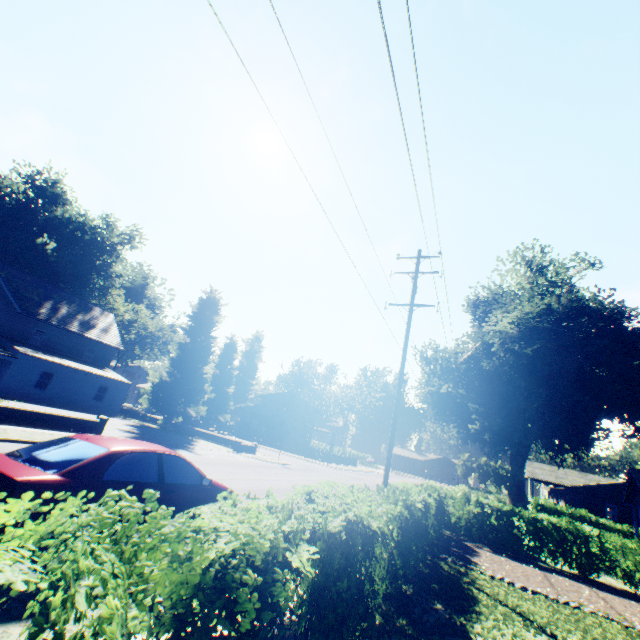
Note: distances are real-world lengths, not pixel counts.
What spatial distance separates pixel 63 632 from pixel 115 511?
1.07 m

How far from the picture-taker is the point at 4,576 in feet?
3.93

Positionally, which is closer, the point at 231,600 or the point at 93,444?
the point at 231,600

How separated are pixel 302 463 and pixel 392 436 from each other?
74.0 feet

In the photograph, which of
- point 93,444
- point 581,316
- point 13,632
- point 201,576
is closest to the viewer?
point 201,576

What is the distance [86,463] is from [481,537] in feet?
52.3

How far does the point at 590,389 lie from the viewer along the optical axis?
94.6ft

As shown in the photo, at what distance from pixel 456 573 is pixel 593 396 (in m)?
29.8

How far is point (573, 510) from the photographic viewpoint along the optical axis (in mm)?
35156

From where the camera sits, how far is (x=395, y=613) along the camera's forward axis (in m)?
5.54

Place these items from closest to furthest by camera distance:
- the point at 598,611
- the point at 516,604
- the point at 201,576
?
the point at 201,576 < the point at 516,604 < the point at 598,611

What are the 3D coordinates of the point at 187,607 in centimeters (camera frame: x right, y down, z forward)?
(-70, 151, 168)

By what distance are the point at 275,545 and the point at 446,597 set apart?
710 cm

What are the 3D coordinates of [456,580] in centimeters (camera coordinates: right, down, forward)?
(346, 660, 810)

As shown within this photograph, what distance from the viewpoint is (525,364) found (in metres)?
25.1

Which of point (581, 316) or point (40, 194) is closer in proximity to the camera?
point (581, 316)

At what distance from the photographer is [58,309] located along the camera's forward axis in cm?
3344

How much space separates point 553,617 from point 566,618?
1.18ft

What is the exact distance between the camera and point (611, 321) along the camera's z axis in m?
28.4

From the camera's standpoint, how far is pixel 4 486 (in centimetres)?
394

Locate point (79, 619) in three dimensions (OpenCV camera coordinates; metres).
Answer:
(-0.87, 1.08, 1.16)

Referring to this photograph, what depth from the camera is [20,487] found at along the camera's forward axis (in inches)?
155

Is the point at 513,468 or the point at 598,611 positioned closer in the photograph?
the point at 598,611
